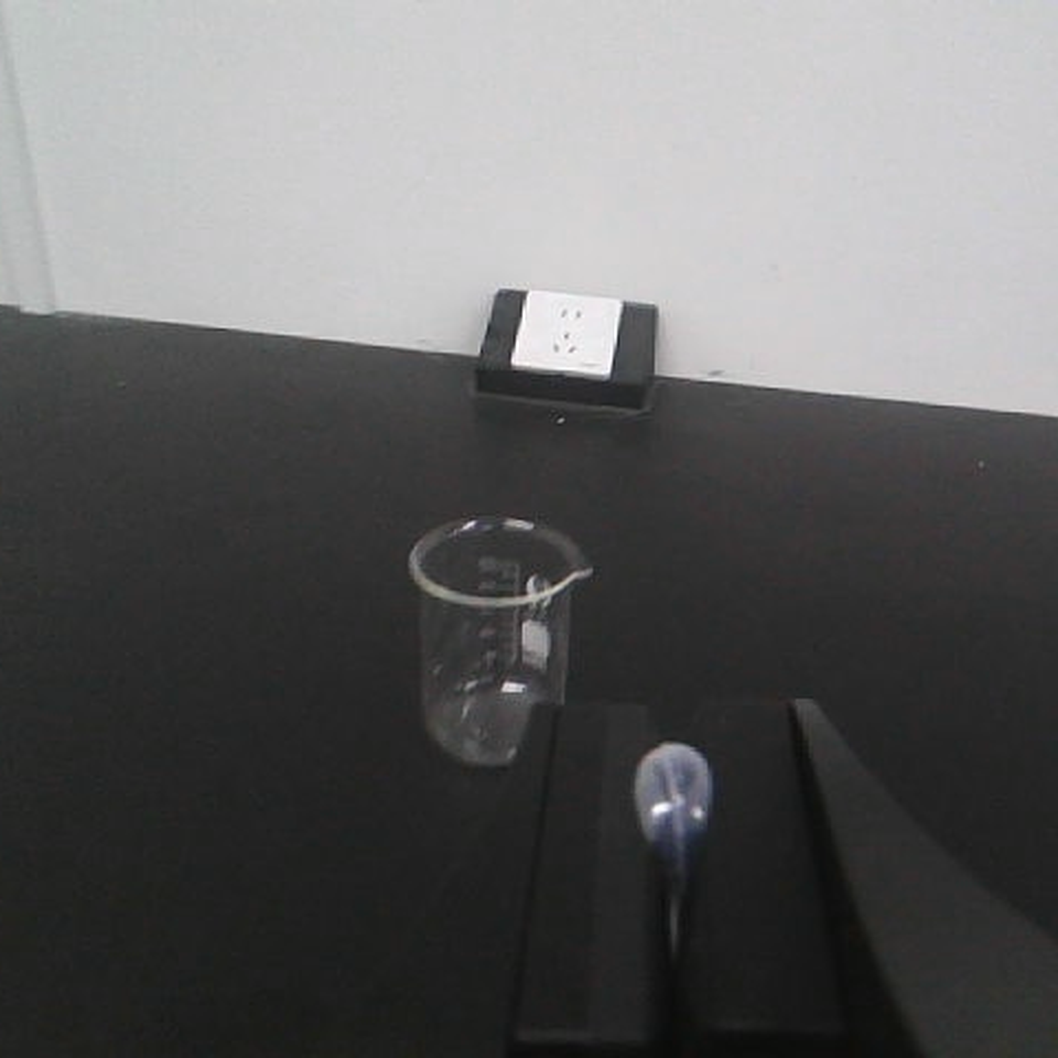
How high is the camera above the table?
334 millimeters
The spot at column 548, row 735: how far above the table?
260 millimeters
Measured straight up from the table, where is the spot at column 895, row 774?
0 millimeters
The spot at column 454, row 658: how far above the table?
56 millimeters
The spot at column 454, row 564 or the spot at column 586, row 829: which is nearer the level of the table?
The spot at column 454, row 564
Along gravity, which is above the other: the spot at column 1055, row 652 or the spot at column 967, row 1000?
The spot at column 967, row 1000
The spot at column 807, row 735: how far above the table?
263 millimeters
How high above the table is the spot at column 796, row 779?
263 millimeters
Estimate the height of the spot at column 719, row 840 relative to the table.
263 millimeters
